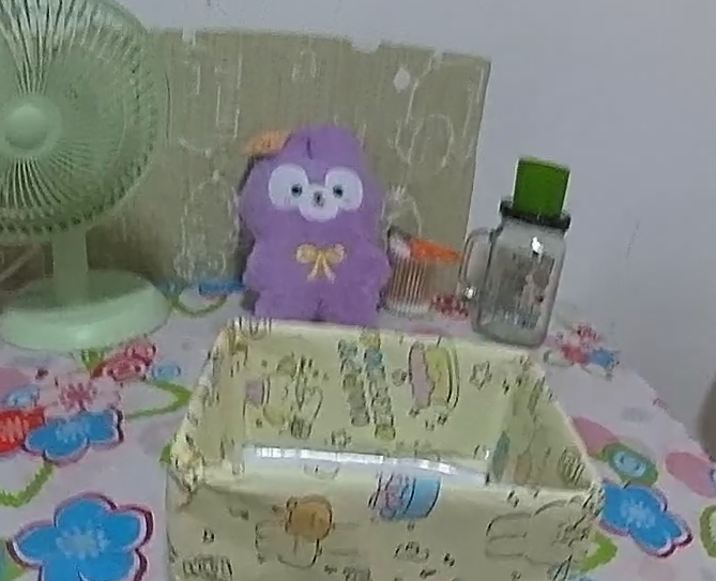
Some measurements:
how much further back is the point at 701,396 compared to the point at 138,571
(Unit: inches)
Something like 23.0 in.

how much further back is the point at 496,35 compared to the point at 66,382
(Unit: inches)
Something like 7.6 in.

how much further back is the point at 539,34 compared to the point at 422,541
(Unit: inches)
Something like 16.6 in.

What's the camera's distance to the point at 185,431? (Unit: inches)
Estimated at 11.0 in.

